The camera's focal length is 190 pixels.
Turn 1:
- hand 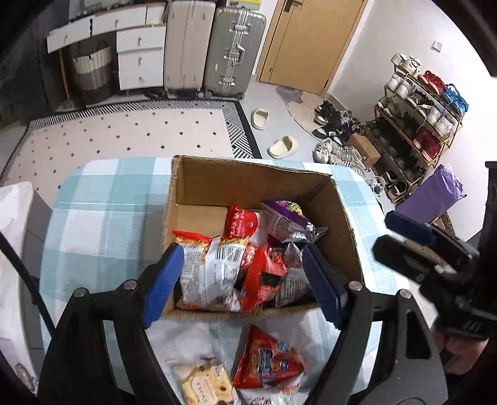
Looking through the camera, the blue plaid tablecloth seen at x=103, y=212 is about 0.257 m away.
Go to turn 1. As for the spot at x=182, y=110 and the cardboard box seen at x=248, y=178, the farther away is the spot at x=182, y=110.
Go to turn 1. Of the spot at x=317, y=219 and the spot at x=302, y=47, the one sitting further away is the spot at x=302, y=47.
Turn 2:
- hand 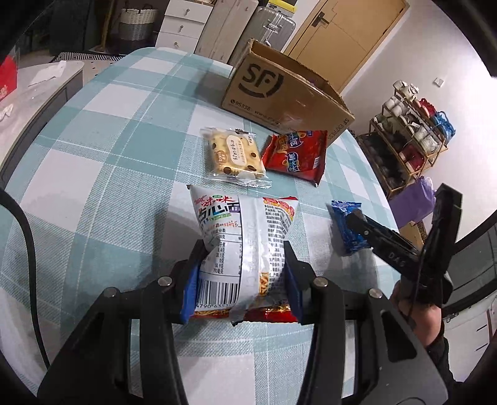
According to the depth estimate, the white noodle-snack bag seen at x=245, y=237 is 0.098 m from the camera.
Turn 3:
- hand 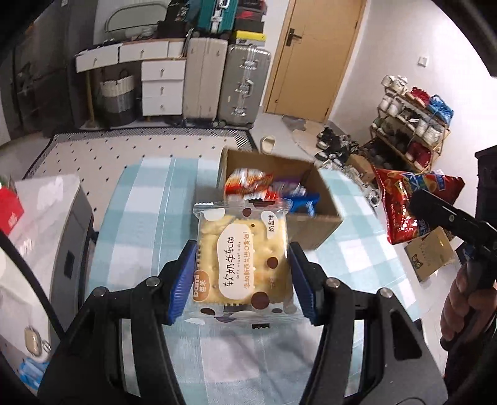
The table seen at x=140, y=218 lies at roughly 0.374 m from the camera.
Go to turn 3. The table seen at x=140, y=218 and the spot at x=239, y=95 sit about 1.968 m from each other.
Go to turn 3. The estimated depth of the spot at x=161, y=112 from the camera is 1.802 m.
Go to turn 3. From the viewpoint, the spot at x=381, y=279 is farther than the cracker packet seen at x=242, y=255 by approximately 0.252 m.
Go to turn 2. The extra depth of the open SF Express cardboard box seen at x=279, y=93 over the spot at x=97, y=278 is 0.176 m.
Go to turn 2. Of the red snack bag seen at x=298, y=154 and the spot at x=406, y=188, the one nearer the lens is the red snack bag seen at x=298, y=154.
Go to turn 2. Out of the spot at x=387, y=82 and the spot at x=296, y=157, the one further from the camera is the spot at x=387, y=82.
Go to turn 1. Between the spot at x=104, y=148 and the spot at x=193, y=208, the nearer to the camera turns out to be the spot at x=193, y=208.
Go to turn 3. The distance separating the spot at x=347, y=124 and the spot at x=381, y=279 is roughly 3.249 m.
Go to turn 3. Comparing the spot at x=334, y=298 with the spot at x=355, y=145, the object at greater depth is the spot at x=355, y=145.
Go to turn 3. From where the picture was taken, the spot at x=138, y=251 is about 0.321 m away.
